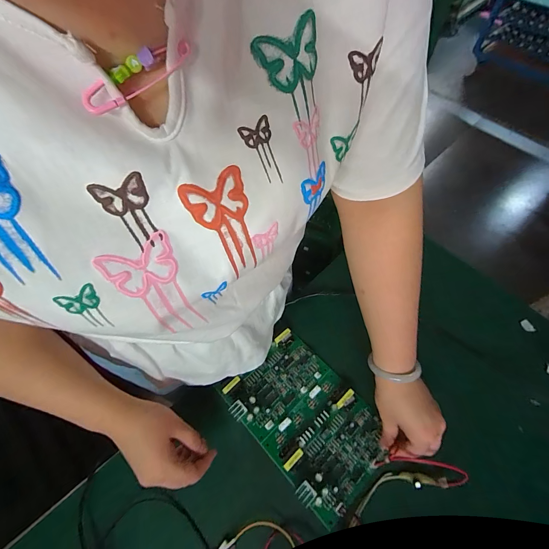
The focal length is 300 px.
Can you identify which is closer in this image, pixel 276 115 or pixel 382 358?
pixel 276 115

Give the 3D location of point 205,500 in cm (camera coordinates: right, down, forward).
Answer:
(-9.3, 30.4, 40.2)

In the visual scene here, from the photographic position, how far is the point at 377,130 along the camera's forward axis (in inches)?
9.25

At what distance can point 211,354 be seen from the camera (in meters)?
0.38

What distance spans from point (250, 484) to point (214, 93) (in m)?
0.46

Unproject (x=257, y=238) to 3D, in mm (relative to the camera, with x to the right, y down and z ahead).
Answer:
(-12, -25, 208)

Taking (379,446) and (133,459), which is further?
(379,446)

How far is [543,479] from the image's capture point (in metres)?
0.46

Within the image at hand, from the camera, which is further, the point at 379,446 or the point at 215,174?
the point at 379,446

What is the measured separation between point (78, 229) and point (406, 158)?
25.4 centimetres

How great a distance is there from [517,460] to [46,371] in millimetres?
692

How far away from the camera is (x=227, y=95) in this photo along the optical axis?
16.3cm

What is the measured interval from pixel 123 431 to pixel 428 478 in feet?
1.29

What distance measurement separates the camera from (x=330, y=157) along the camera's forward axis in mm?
216

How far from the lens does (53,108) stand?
0.14m

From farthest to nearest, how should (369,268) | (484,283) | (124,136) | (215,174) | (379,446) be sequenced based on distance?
(484,283)
(379,446)
(369,268)
(215,174)
(124,136)

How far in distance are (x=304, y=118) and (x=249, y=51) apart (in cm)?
4.5

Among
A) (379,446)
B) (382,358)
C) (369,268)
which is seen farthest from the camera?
(379,446)

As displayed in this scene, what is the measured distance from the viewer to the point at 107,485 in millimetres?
403

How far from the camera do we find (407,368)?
0.36m

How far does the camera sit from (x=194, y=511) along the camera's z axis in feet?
1.30

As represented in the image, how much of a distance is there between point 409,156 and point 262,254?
0.515 ft

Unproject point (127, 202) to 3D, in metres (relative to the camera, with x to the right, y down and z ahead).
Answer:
(-0.084, -0.041, 0.171)
